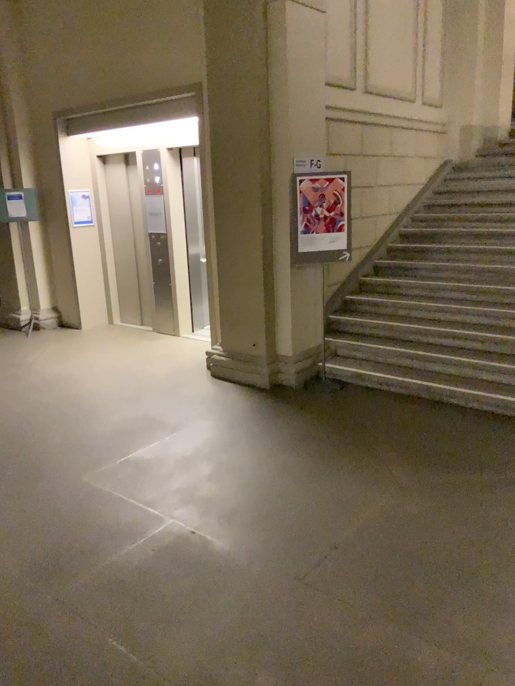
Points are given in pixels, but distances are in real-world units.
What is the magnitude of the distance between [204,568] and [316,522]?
651 mm

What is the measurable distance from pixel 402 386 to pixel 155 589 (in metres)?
2.89

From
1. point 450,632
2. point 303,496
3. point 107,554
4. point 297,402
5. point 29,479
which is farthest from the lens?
point 297,402

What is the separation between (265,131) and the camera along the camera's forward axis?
4.62 meters

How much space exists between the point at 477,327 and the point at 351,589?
309 centimetres

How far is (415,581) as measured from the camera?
2496 mm

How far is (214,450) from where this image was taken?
12.6 ft

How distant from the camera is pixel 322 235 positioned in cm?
466

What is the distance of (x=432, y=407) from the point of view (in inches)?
173

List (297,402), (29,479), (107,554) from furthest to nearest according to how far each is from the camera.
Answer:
(297,402) → (29,479) → (107,554)

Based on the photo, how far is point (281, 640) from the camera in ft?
7.20

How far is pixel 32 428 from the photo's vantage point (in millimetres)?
4254

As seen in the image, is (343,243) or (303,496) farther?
(343,243)

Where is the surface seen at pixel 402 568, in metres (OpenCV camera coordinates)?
(0.66, 1.06, 2.58)

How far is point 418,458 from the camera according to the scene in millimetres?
3594

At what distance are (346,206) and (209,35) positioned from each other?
71.3 inches

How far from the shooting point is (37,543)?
9.39 feet

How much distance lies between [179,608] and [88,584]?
463 millimetres

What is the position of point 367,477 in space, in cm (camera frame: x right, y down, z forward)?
(66, 85, 339)

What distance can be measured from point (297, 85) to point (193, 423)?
2.85m

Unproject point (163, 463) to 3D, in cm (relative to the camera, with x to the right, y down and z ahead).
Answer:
(-60, 83, 366)
